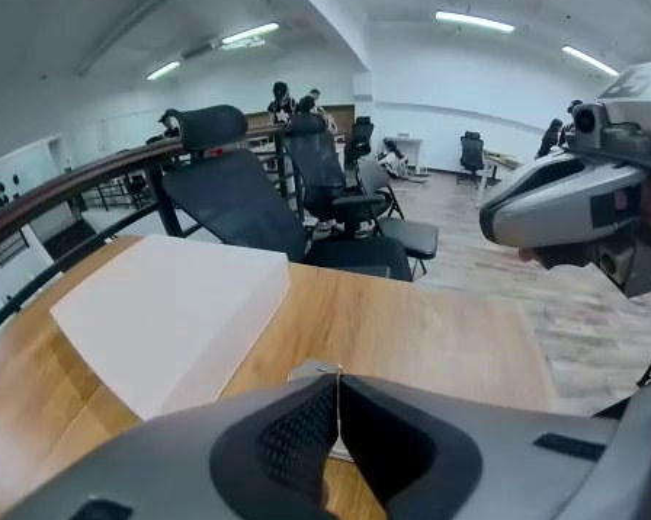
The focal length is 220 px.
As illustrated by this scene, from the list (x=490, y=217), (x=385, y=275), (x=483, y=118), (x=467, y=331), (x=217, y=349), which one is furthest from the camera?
(x=483, y=118)

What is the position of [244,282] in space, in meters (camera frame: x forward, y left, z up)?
(0.255, 0.097, -0.027)

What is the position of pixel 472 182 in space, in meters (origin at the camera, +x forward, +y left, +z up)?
(3.894, -3.037, 1.648)

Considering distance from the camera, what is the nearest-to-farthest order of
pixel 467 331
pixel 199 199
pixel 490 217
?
pixel 490 217
pixel 467 331
pixel 199 199

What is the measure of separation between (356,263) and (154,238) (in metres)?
0.727

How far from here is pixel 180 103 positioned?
15.671ft

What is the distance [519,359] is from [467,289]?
59.27 inches

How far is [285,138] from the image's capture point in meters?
1.546

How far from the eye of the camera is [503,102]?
325.2cm

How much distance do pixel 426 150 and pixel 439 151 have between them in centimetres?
29.4

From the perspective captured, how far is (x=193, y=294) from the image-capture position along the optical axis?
0.796ft

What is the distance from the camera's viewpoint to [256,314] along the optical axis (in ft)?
0.825

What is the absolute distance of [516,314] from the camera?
0.257 metres

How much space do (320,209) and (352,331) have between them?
4.414 feet

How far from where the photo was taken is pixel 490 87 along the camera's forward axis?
127.21 inches

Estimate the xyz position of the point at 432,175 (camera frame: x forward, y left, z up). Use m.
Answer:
(4.240, -2.261, 1.841)

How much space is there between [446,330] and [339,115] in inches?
221.78

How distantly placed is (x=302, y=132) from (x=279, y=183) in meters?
0.566

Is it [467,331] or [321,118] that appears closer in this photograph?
[467,331]

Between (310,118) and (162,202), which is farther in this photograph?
(310,118)

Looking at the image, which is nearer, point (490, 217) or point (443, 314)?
point (490, 217)

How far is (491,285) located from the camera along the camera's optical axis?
1.461 meters

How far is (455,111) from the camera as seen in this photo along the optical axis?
3.761 m
